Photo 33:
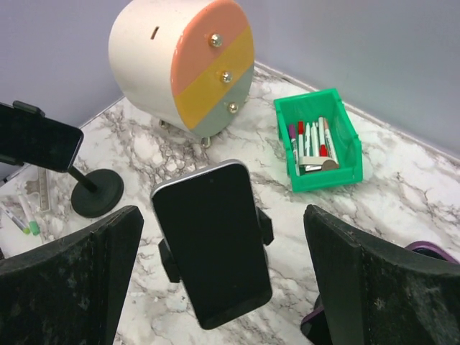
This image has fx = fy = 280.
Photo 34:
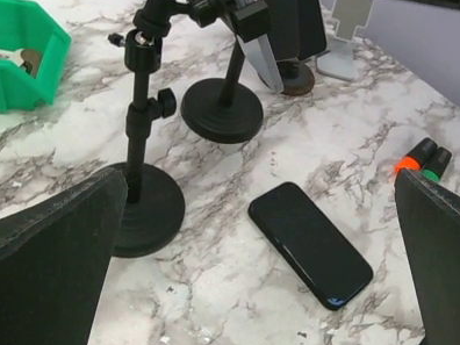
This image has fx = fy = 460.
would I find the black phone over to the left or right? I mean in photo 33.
Left

